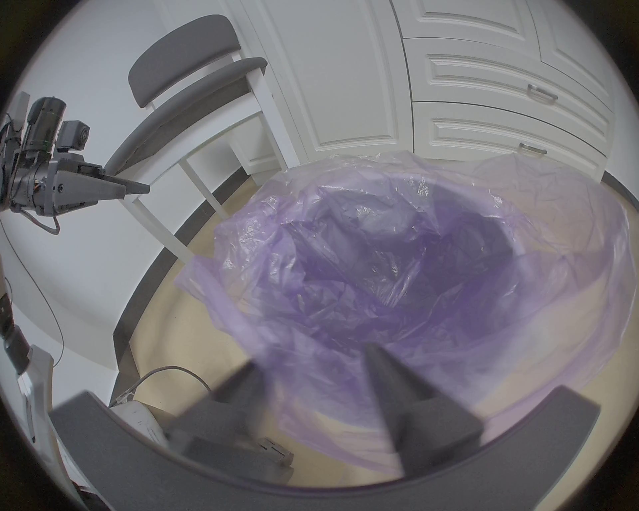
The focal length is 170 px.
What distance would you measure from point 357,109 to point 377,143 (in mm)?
131

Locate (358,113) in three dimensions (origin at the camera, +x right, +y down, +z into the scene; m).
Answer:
(0.123, -0.442, 0.438)

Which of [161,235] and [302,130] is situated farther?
[302,130]

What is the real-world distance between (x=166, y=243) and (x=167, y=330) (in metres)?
0.387

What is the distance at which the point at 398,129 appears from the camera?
17.00 inches

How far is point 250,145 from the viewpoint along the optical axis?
0.676m

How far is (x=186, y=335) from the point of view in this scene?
427 millimetres

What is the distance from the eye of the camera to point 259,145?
0.664 meters

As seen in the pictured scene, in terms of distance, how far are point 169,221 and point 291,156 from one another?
31.47 inches

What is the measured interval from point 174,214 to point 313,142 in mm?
761

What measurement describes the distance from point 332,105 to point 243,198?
0.653 meters

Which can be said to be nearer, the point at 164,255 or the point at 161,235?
the point at 161,235

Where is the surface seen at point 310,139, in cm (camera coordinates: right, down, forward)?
(-3.5, -43.4, 57.2)

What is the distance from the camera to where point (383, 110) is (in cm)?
40.1

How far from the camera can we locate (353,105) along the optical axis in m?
0.420

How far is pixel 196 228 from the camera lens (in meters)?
0.819

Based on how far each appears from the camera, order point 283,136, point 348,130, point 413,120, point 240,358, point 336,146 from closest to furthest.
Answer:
point 283,136
point 240,358
point 413,120
point 348,130
point 336,146

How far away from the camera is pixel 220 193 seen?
3.011 feet

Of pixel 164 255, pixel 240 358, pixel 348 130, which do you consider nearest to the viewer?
pixel 240 358

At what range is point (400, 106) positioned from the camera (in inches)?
14.57

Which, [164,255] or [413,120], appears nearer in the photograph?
[413,120]

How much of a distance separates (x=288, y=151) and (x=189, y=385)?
0.617m

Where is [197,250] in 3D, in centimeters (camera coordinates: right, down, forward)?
(-57.8, -2.5, 71.2)
